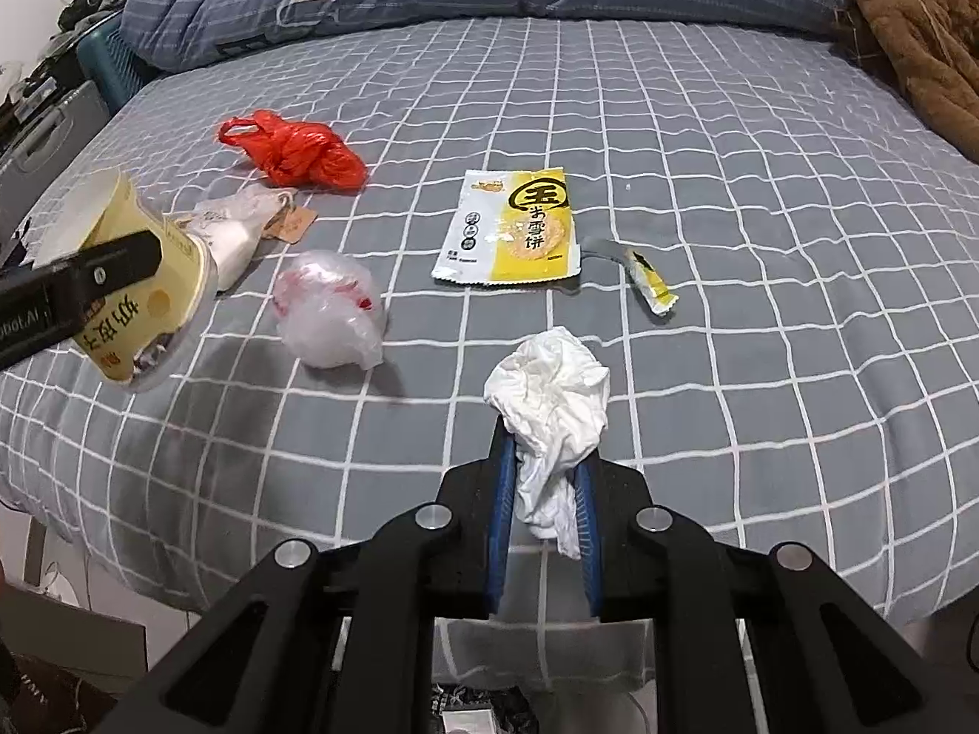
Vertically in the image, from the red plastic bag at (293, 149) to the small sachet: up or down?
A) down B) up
A
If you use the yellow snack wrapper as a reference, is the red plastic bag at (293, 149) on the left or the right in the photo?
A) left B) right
A
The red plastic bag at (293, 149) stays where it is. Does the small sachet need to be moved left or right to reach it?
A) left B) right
A
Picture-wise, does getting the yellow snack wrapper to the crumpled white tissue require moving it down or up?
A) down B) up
A
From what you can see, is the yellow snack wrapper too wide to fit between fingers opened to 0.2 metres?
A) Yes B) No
B
